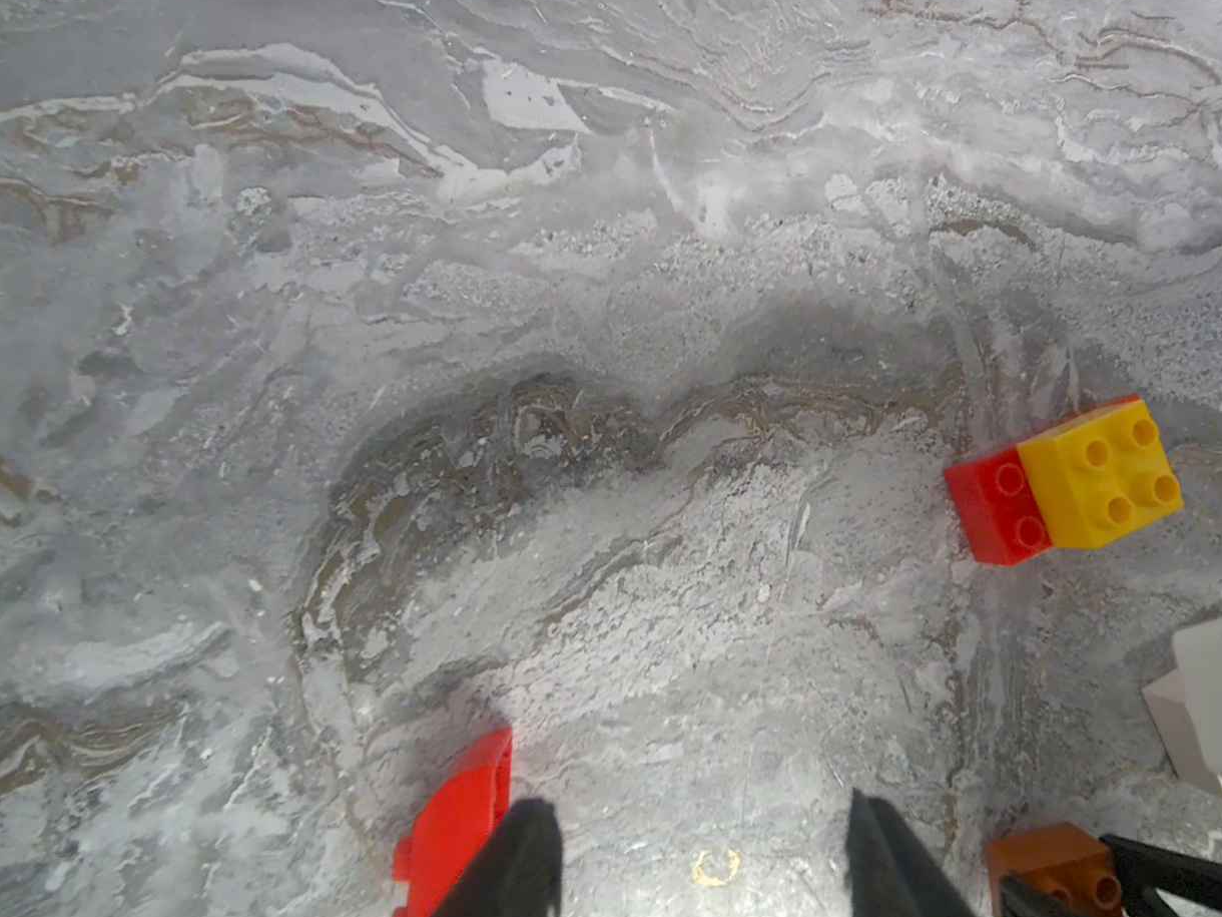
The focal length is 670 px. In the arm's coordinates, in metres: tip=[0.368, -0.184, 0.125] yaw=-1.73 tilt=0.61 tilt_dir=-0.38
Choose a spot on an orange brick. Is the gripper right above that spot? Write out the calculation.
Orange brick: pixel (1054, 867)
Spot straight below the gripper: (650, 685)
Gap right in the image ≈ 0.117 m
Gap up in the image ≈ -0.049 m
Image right, in the arm's axes = (cos(yaw), sin(yaw)) = (cos(-1.73), sin(-1.73)) = (-0.159, -0.987)
Image up, in the arm's axes = (-sin(yaw), cos(yaw)) = (0.987, -0.159)
Move = gap right × image right + gap up × image up = 0.117 × (-0.159, -0.987) + (-0.049) × (0.987, -0.159) = (-0.067, -0.108) m
Goal = tip + move = (0.368, -0.184) + (-0.067, -0.108) = (0.301, -0.292) m
Length of the move = √((-0.067)² + (-0.108)²) = 0.127 m
Lined up (within 0.02 m)? 0.127 ≥ 0.02, so no
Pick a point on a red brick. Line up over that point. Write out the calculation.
Red brick: pixel (452, 827)
Spot straight below the gripper: (650, 685)
Gap right in the image ≈ -0.051 m
Gap up in the image ≈ -0.025 m
Image right, in the arm's axes = (cos(yaw), sin(yaw)) = (cos(-1.73), sin(-1.73)) = (-0.159, -0.987)
Image up, in the arm's axes = (-sin(yaw), cos(yaw)) = (0.987, -0.159)
Move = gap right × image right + gap up × image up = -0.051 × (-0.159, -0.987) + (-0.025) × (0.987, -0.159) = (-0.017, 0.054) m
Goal = tip + move = (0.368, -0.184) + (-0.017, 0.054) = (0.351, -0.130) m
Length of the move = √((-0.017)² + 0.054²) = 0.057 m
Lined up already (within 0.02 m)? 0.057 ≥ 0.02, so no
